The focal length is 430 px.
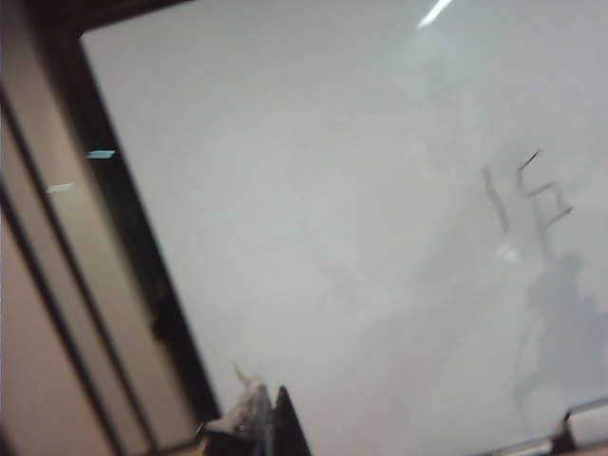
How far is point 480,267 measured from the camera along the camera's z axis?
709 millimetres

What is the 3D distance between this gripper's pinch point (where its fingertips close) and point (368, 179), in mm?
606

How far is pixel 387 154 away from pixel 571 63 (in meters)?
0.303

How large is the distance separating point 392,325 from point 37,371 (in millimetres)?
1545

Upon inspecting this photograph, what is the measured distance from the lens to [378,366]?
740 mm

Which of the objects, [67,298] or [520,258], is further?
[67,298]

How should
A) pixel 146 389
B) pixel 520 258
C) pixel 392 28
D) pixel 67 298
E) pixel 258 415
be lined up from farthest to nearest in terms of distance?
pixel 146 389, pixel 67 298, pixel 520 258, pixel 392 28, pixel 258 415

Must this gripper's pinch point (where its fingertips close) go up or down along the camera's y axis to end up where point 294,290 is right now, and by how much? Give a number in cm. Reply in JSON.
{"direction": "down", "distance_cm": 6.4}

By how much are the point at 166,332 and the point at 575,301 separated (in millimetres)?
681

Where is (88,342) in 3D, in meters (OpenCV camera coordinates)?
(-0.775, 0.394, 1.506)

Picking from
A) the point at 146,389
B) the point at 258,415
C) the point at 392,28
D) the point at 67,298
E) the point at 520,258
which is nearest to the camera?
the point at 258,415

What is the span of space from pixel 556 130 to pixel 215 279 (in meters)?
0.587

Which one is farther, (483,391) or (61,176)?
(61,176)

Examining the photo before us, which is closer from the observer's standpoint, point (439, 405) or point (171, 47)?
point (171, 47)

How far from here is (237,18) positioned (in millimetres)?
641

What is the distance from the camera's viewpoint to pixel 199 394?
2.449ft

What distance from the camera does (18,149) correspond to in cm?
145.7

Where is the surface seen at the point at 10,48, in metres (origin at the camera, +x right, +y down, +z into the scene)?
(-1.033, -0.618, 1.474)

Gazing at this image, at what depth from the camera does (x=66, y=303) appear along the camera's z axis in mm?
1516

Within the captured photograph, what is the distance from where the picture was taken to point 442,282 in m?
0.713

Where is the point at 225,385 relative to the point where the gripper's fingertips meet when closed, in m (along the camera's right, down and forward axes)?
(-0.140, 0.231, 0.650)

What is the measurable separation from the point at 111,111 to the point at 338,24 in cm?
36.8

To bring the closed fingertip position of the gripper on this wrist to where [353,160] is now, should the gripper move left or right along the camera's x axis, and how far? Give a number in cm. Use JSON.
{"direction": "right", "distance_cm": 7.5}

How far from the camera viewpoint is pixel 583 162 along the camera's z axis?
67.8 cm

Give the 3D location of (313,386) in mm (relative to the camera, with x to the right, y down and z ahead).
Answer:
(1, 271, 746)

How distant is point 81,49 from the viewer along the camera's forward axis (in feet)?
2.131

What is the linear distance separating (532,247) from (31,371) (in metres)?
1.785
